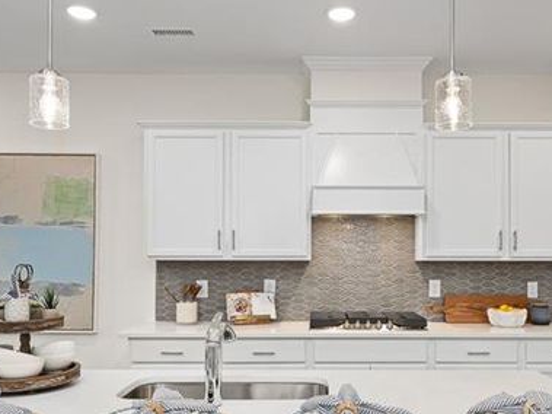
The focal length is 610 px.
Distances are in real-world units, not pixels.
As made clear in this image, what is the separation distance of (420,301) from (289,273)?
3.11ft

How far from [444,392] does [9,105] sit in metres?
3.78

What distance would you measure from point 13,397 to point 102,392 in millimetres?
265

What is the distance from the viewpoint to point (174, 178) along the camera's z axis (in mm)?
4015

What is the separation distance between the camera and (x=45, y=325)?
1.92m

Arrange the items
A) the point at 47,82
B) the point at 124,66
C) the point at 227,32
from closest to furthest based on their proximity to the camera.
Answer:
the point at 47,82 → the point at 227,32 → the point at 124,66

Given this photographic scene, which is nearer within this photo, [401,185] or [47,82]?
[47,82]

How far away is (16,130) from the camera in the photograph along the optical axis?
4.49 meters

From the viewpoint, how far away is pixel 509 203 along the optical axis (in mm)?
3901

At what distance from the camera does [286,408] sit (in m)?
1.77

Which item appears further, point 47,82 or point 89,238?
point 89,238

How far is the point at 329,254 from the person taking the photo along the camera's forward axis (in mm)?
4254

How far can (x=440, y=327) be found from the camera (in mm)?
3877

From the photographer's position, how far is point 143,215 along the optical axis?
4323mm

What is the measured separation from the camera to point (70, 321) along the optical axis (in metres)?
4.32

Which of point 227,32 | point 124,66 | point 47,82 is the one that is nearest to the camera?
point 47,82

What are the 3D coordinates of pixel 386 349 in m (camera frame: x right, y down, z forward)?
(0.67, 0.87, 3.55)

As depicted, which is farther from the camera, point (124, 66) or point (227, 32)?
point (124, 66)

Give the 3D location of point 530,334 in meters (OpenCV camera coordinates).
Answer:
(1.55, 0.78, 3.54)

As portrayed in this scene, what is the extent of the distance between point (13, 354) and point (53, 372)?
153mm

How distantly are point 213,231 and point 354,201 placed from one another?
0.94m

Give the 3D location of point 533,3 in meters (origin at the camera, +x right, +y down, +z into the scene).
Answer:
(1.33, -1.02, 3.16)

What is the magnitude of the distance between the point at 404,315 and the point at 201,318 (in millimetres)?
1416
